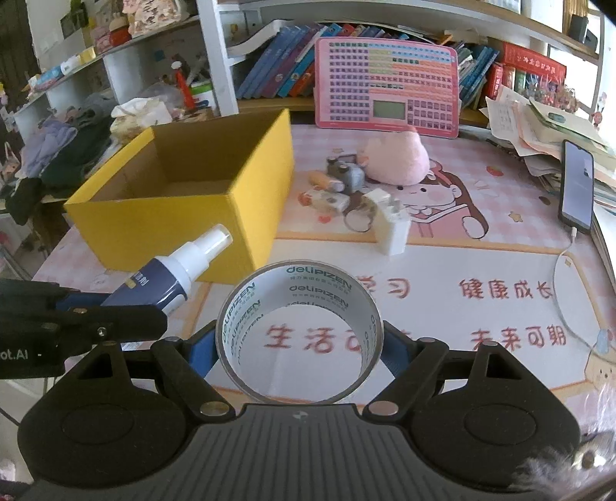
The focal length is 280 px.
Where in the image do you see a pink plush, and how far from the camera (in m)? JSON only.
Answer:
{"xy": [397, 160], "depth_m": 0.365}

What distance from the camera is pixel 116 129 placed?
0.50m

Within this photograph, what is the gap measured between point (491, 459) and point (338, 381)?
0.20 m

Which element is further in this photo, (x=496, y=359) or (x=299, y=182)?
(x=299, y=182)

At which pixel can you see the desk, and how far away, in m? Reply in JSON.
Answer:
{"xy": [481, 270], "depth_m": 0.287}

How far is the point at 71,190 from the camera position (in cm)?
50.0

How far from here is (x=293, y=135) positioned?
566mm

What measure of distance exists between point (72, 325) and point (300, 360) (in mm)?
191

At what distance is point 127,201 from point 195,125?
21.4 centimetres

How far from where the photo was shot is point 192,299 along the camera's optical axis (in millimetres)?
300

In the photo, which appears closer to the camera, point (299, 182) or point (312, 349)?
point (312, 349)

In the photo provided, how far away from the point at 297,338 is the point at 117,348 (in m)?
0.20

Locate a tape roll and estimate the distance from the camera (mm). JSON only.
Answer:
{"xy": [299, 332], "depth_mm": 264}

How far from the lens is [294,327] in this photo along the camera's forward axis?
267mm

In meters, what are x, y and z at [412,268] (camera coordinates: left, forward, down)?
(-0.127, 0.301, 0.013)

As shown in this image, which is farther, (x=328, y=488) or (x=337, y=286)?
(x=337, y=286)

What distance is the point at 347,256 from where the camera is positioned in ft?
1.06

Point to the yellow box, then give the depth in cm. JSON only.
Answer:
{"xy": [246, 216], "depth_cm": 25.3}

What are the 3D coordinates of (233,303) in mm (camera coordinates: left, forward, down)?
(29, 130, 22)

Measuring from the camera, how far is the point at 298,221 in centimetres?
37.1

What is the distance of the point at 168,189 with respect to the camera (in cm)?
46.8
